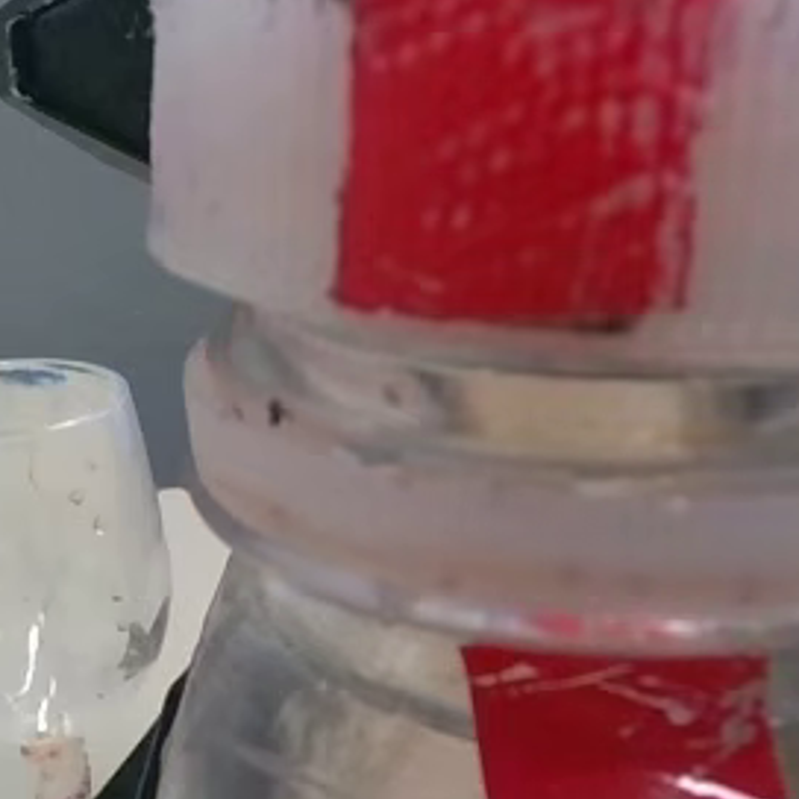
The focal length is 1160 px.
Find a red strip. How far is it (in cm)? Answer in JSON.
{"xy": [533, 33], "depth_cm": 5.5}
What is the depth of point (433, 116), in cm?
5.8
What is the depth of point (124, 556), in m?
0.275
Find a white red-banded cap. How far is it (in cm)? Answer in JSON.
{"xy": [697, 124], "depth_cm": 5.6}
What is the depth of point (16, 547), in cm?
25.9
